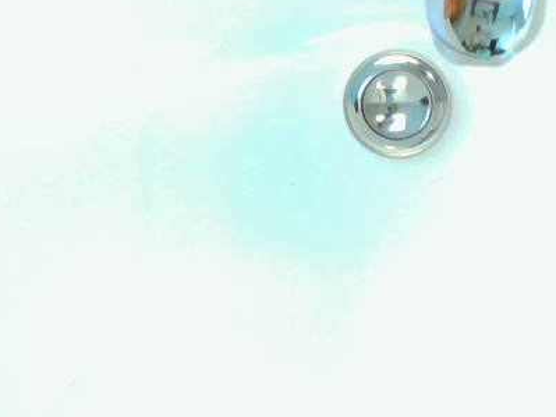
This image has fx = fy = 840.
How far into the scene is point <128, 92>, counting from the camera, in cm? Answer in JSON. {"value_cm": 43.7}
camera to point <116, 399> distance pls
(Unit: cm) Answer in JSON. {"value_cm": 43.2}
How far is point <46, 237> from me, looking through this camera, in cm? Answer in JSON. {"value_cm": 43.7}
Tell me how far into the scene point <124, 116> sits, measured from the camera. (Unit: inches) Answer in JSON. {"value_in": 17.2}
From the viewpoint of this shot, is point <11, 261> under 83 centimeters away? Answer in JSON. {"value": true}
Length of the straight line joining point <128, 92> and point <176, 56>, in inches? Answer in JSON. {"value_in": 1.2}
